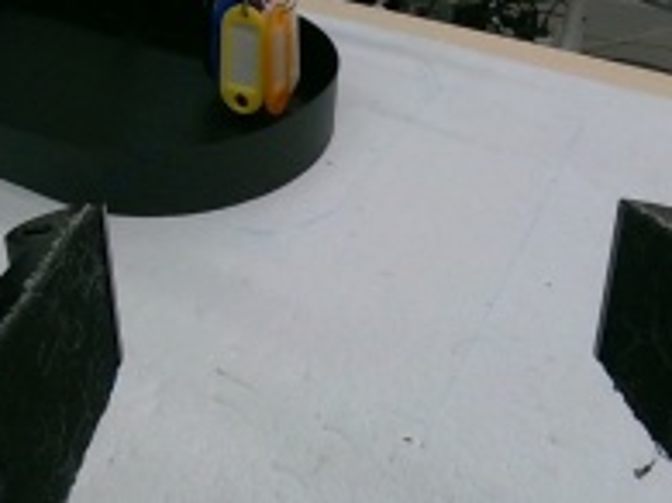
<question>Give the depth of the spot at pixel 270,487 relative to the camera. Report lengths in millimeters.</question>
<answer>198mm.</answer>
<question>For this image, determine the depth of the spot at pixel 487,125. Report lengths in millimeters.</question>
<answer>357mm.</answer>
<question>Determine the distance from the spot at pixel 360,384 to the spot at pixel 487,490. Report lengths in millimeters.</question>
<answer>49mm.</answer>
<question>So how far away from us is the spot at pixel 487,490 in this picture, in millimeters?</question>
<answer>201mm.</answer>
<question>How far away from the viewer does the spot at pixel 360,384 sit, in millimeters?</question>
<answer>228mm.</answer>
